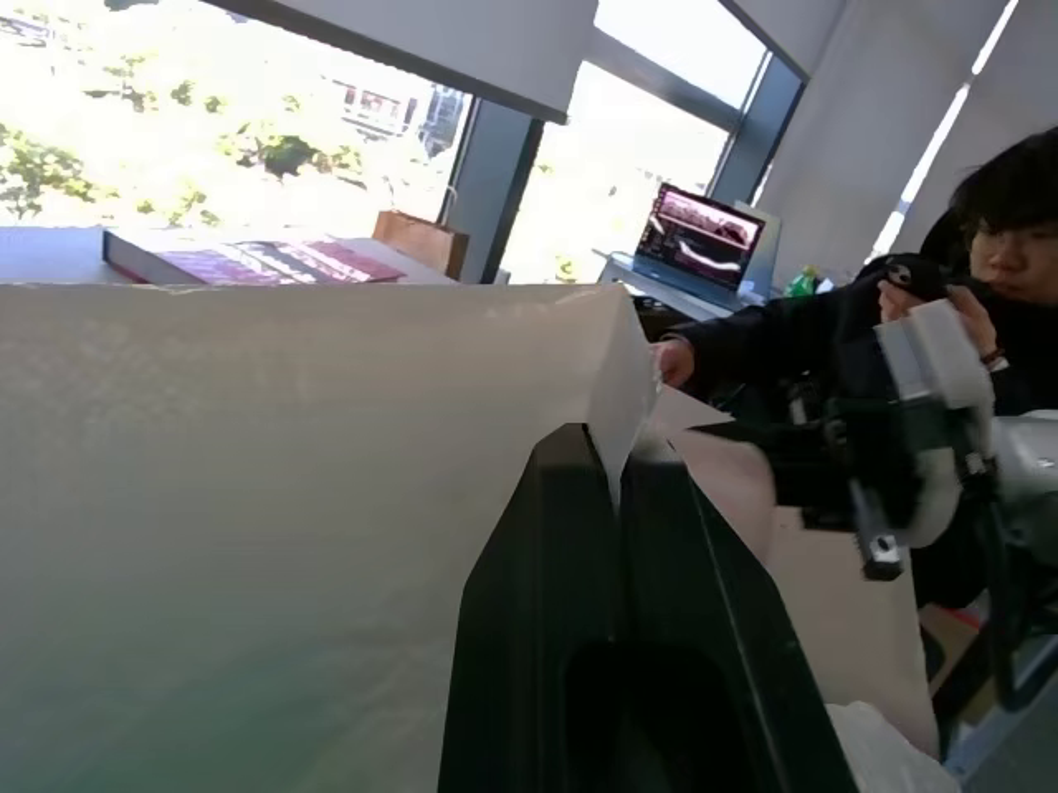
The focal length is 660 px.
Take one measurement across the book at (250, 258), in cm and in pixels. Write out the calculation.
Real size: about 25.3 cm
Edge pixels: (104, 258), (372, 258)
Apparent size = 372 - 104 = 268 px
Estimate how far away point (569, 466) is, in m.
0.076
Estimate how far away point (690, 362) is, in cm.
100.4
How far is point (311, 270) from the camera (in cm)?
62.7
